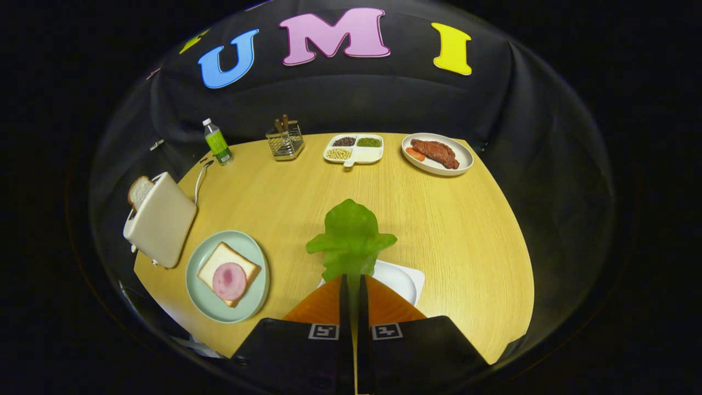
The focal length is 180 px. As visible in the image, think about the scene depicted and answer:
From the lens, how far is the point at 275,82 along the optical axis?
0.450 metres

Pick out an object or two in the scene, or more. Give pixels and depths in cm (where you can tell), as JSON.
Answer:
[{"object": "round wooden table", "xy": [465, 230], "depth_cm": 28.1}, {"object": "green-labelled bottle", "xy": [217, 142], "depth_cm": 44.7}, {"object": "leafy greens", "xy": [351, 238]}, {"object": "pale green plate", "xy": [205, 296]}, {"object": "cream toaster", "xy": [162, 219]}, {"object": "wire cutlery holder", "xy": [285, 141]}]

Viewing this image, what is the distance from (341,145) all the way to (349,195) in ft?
0.709

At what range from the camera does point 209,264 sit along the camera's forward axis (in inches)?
8.90

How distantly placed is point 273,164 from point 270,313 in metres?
0.443

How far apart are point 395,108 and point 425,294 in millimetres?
633

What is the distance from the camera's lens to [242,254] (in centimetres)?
26.1

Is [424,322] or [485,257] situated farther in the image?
[485,257]

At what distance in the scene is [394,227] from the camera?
304mm

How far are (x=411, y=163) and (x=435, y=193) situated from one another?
12.4 cm

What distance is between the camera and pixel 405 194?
35.6cm

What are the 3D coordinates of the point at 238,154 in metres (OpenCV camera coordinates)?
(-0.458, -0.226, 0.572)

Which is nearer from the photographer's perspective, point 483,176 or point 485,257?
point 485,257

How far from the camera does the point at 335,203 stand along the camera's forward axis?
1.166 ft

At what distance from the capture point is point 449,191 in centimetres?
35.2

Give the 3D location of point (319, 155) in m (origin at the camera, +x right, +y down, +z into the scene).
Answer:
(-0.103, -0.161, 0.489)

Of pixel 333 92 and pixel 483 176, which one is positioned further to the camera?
pixel 333 92

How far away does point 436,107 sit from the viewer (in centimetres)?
51.8
